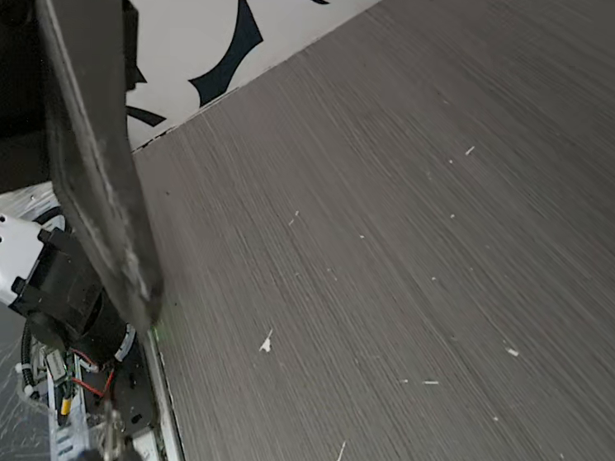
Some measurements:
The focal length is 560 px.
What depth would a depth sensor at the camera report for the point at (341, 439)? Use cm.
46.9 cm
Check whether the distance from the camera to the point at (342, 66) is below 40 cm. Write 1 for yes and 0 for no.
0
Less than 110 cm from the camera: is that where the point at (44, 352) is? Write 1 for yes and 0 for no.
1
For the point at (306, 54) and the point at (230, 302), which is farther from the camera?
the point at (306, 54)
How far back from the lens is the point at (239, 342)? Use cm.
53.0 cm
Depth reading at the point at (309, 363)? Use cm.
50.6 cm
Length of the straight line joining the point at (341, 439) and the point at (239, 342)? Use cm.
11.4 cm
